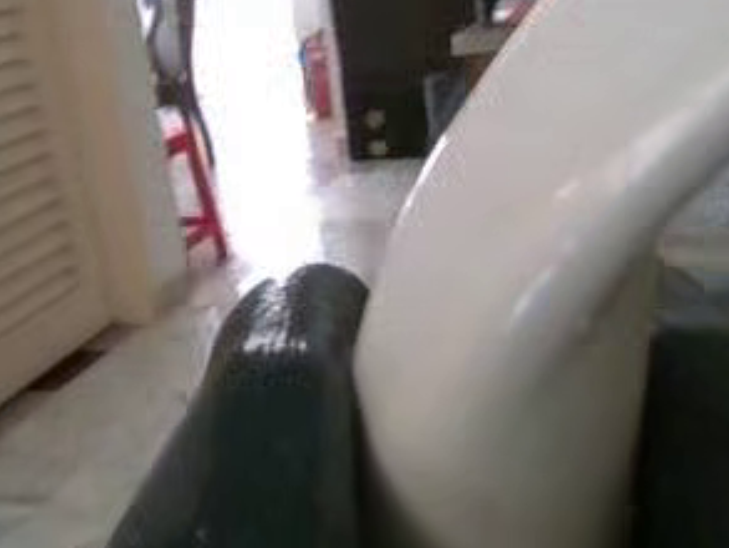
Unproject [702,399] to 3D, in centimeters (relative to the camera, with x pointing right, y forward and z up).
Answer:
(2.2, 6.7, -0.8)

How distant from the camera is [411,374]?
6.4 cm

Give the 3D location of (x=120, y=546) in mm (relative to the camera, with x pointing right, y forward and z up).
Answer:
(-15, 62, -17)

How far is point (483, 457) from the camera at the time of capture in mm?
63

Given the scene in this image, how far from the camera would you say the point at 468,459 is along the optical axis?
0.209 ft

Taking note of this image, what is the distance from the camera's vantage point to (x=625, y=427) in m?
0.065

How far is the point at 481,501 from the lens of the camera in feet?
0.213

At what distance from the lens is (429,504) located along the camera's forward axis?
0.066 metres

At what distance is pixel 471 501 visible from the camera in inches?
2.56

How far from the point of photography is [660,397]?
6.9cm

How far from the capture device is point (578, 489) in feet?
0.215
